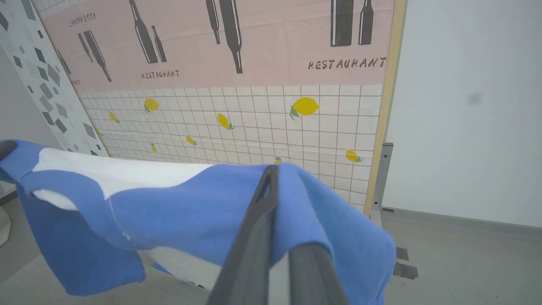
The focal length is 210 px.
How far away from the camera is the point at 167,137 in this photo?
853 millimetres

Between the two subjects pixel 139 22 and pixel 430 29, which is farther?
pixel 139 22

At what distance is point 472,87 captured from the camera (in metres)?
0.56

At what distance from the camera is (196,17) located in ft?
1.85

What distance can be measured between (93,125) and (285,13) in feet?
3.54

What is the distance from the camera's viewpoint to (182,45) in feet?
2.04

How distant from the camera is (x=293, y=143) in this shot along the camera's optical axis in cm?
65.1

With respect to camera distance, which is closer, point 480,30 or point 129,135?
point 480,30

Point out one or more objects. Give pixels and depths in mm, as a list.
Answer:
- grey floor (457, 262): 697 mm

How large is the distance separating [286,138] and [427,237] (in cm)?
68.9

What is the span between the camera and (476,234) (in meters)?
0.78

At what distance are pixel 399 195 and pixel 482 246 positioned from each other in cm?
33.3

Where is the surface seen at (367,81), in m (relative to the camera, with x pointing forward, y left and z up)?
(0.494, -0.227, 0.165)

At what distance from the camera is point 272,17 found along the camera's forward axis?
500mm

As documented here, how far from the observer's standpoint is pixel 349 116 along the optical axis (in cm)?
54.7

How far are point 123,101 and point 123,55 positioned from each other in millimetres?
203

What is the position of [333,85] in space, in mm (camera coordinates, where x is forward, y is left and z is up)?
(526, -156, 167)

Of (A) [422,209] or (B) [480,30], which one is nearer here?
(B) [480,30]
